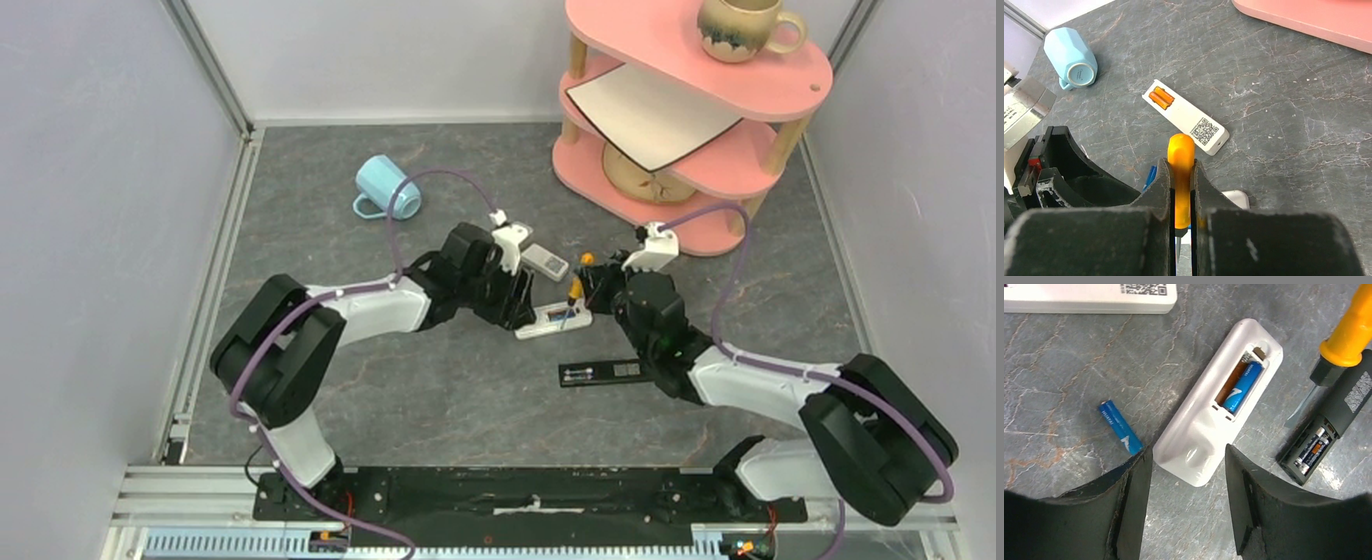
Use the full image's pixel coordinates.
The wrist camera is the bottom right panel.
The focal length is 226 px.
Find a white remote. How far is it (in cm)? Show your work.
Location: (1202, 439)
Edge pixels: (1174, 474), (1267, 332)
Span in pixels = sqrt((1267 - 1174)^2 + (474 - 332)^2) = 170 px
Physical span ≈ 12.9 cm
Distance = focal length * physical span / span in pixels = 226 * 12.9 / 170 = 17.1 cm
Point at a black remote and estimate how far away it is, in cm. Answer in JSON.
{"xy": [1317, 448], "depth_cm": 21.3}
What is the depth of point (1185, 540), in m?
0.19
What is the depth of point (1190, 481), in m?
0.17
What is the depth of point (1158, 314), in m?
0.16
